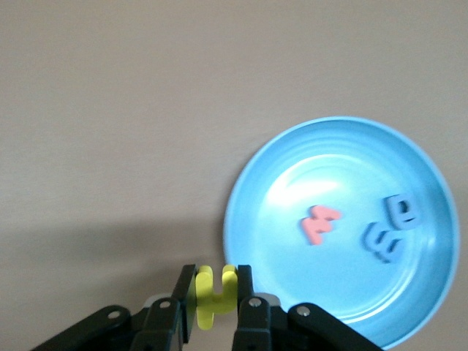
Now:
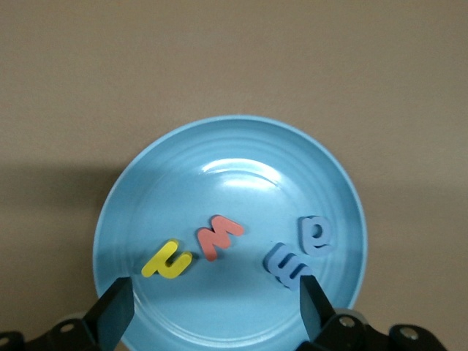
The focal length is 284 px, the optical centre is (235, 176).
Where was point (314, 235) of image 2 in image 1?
[401, 211]
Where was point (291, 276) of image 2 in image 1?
[389, 251]
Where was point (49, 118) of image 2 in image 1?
[171, 149]
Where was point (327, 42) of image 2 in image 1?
[376, 49]
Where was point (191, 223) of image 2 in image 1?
[295, 216]
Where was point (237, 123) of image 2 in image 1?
[321, 126]
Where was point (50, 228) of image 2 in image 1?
[183, 236]
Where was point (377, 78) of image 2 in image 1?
[425, 70]
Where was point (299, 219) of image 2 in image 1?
[385, 199]
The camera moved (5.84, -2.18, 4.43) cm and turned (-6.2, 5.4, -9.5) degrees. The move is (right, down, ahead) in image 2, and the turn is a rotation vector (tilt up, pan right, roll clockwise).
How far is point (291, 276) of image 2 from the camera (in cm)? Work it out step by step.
Match in image 1: (389, 251)
Lens distortion: small
Without the rotation = (389, 251) rotated by (6.2, -5.4, 9.5) degrees = (342, 237)
Parallax in x = 342 - 291 = 51 px
Pixels from centre = 342 - 235 = 107 px
Depth = (focal length * move right - pixels from centre * move ahead) / parallax = (284 * 5.84 - 107 * 4.43) / 51 = (1658.56 - 474.01) / 51 = 1184.55 / 51 = 23.2 cm
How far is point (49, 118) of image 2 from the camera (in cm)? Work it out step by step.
Match in image 1: (171, 149)
Lens distortion: small
Without the rotation = (171, 149) rotated by (6.2, -5.4, 9.5) degrees = (149, 104)
Parallax in x = 149 - 49 = 100 px
Pixels from centre = 149 - 235 = -86 px
Depth = (focal length * move right - pixels from centre * move ahead) / parallax = (284 * 5.84 - (-86) * 4.43) / 100 = (1658.56 - (-380.98)) / 100 = 2039.54 / 100 = 20.4 cm
